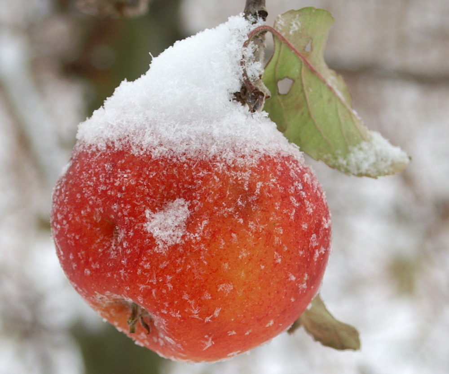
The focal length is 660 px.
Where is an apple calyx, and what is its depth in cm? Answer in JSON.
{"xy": [138, 318], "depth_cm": 15.7}
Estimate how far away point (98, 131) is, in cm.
15.9
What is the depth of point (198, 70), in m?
0.156
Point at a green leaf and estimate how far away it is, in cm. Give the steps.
Location: (320, 101)
Edge pixels: (275, 22), (366, 175)
Size in pixels = sqrt((366 - 275)^2 + (175 - 22)^2) = 178 px
Actual size ≈ 4.6 cm
Depth = focal length * actual size / size in pixels = 660 * 4.6 / 178 = 17.1 cm
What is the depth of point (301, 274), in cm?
15.2
